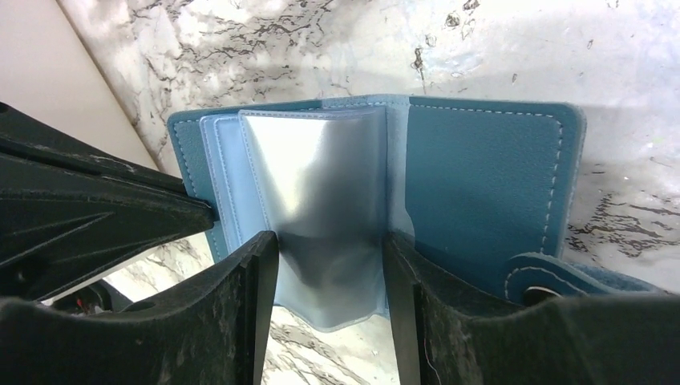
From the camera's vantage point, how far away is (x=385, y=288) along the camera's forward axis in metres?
0.147

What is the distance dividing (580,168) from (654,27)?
39 millimetres

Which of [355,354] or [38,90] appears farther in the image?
[38,90]

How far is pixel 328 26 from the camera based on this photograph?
14.0cm

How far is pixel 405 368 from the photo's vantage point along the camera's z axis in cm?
9.7

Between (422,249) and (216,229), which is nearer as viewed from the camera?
(422,249)

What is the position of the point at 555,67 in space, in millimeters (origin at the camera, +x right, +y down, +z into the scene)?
(63, -38, 102)

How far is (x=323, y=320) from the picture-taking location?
0.496 feet

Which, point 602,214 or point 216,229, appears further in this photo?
point 216,229

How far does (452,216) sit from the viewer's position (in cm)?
11.3

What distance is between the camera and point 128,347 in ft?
0.160

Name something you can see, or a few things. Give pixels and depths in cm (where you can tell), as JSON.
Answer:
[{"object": "clear plastic sleeve", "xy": [320, 176]}, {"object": "teal card holder", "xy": [481, 176], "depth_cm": 10.2}]

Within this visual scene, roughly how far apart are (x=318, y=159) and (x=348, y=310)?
2.81 inches

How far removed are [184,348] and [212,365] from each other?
0.052ft

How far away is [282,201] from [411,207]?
1.89 inches

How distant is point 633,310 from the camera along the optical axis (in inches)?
1.28

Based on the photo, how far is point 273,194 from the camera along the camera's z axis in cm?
13.3

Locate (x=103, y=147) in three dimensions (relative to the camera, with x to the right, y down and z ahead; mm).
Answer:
(-158, -31, 228)
